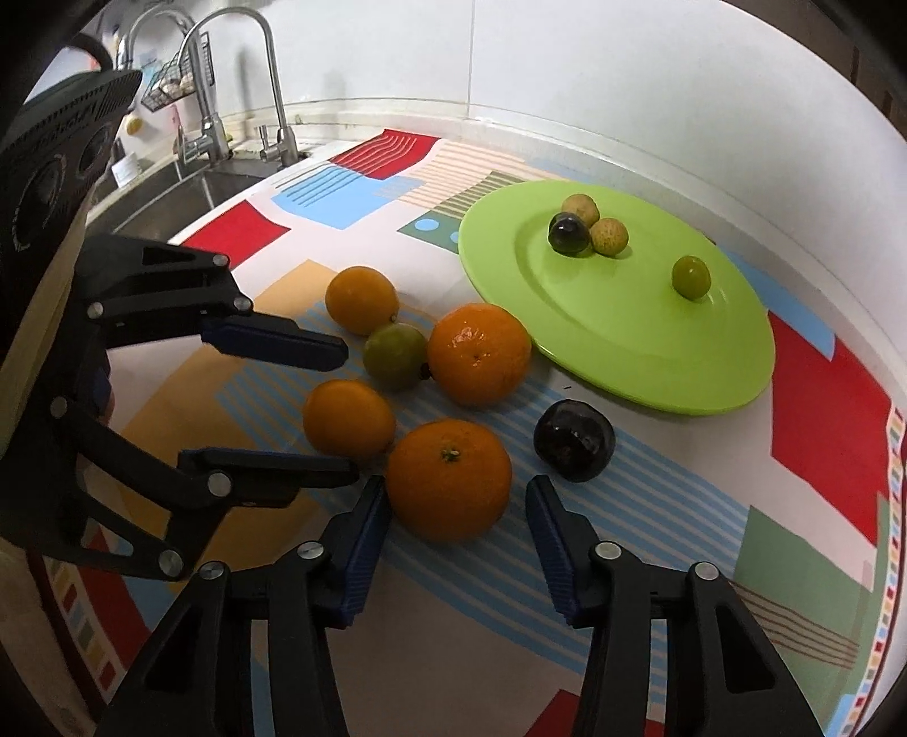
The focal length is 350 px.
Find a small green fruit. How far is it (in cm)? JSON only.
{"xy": [395, 354], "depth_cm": 13.7}
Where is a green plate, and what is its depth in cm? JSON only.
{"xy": [606, 318], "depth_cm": 17.7}
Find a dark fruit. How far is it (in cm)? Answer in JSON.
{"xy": [574, 439], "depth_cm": 11.7}
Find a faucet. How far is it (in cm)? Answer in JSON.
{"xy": [284, 149], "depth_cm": 33.2}
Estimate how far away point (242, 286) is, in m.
0.193
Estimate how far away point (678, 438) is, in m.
0.142
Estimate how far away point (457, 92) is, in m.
0.272
